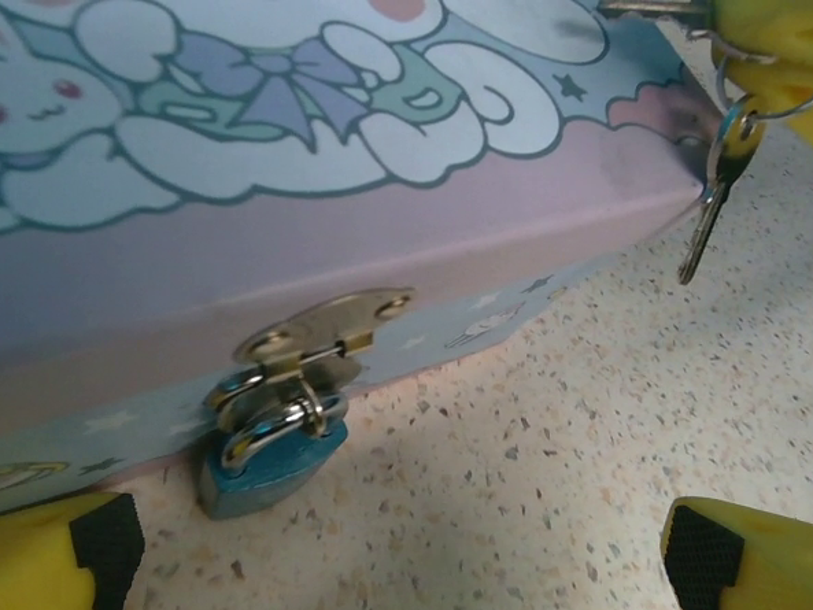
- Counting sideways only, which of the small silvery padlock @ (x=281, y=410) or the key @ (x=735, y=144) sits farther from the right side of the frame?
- the small silvery padlock
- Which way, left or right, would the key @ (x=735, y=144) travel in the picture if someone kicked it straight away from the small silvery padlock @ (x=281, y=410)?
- right
